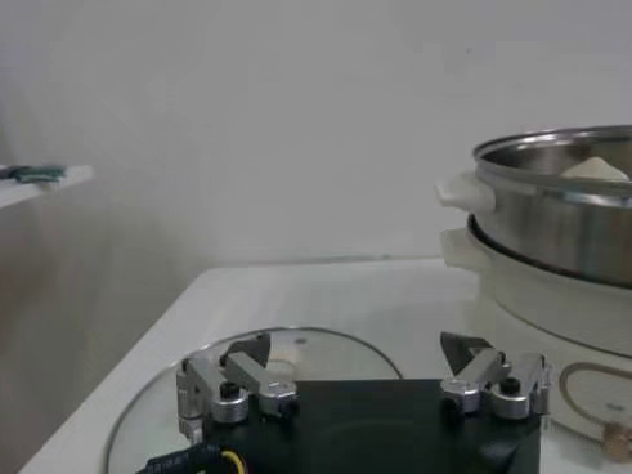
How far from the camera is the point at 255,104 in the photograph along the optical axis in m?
0.683

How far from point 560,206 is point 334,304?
36.4cm

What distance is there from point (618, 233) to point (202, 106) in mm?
612

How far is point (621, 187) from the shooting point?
10.04 inches

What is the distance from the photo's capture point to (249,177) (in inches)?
28.50

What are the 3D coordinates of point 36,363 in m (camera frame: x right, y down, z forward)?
(-0.603, 0.274, 0.932)

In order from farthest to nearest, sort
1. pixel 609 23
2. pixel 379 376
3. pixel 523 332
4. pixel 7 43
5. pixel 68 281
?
1. pixel 68 281
2. pixel 7 43
3. pixel 609 23
4. pixel 379 376
5. pixel 523 332

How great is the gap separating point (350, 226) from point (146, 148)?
373mm

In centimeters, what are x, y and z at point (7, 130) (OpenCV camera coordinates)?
(-53.9, -18.5, 75.9)

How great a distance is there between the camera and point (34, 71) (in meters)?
0.718

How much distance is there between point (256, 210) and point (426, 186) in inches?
11.47

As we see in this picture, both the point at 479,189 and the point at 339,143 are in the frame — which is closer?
the point at 479,189

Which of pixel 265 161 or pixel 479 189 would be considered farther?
pixel 265 161

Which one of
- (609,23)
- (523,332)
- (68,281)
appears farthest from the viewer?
(68,281)

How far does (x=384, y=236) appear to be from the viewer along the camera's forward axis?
0.724 m

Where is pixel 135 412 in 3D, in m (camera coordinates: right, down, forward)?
(-0.178, 0.173, 0.422)

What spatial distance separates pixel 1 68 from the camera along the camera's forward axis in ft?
2.375

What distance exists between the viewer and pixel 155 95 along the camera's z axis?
2.300 feet

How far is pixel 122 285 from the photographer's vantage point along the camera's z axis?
2.731ft

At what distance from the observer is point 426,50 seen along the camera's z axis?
618mm

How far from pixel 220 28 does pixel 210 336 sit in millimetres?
457

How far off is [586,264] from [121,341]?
85.9 cm

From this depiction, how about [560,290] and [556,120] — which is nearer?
[560,290]
